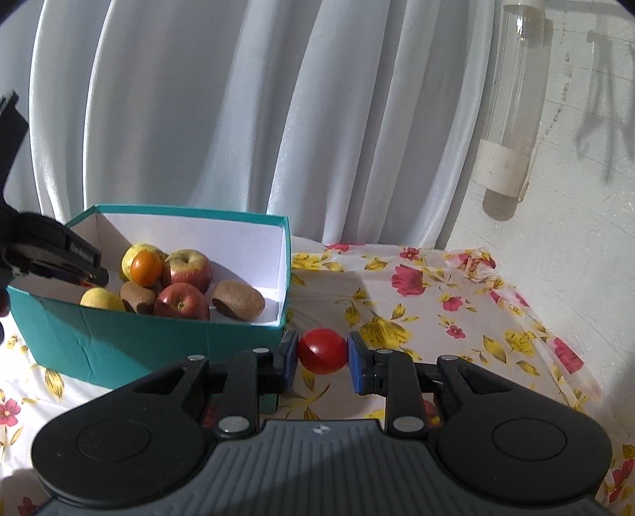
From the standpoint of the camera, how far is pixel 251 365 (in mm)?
84

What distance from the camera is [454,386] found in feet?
0.229

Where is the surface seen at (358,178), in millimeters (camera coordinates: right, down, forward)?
(69, -163, 526)

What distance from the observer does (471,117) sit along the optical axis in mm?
472

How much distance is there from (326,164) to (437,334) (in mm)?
325

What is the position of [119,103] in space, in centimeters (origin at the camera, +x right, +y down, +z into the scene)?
(-30.4, -24.7, 31.9)

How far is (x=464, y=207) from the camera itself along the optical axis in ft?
1.890

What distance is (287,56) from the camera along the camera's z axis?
384 millimetres

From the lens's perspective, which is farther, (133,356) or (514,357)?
(514,357)

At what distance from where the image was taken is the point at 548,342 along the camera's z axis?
1.176 ft

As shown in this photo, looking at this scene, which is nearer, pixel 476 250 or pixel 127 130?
pixel 127 130

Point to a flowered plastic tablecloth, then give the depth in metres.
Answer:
(437, 302), 0.447 metres

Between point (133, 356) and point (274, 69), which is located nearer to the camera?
point (133, 356)

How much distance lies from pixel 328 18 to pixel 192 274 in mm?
436

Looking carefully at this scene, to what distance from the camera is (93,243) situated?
332 mm

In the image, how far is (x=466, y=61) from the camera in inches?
17.46

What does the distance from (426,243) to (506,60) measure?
1.425ft

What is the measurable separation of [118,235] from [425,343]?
0.445 m
